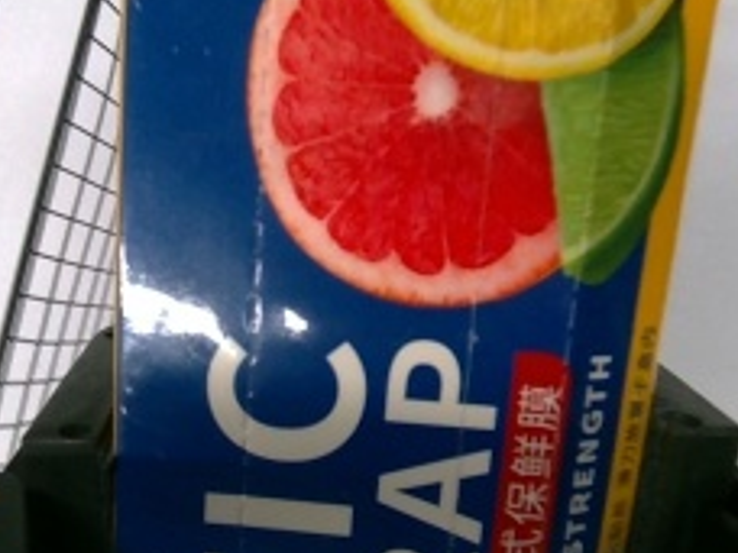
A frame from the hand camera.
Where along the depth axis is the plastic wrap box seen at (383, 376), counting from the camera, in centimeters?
Roughly 6.7 cm.

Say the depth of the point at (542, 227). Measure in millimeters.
About 66 mm.

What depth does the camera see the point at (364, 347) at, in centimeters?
Somewhere near 6.7 cm.

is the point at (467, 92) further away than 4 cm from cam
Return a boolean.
true

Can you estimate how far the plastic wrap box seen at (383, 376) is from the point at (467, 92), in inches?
About 1.1 in.

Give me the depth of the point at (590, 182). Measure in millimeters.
The camera is 65 mm from the point at (590, 182).

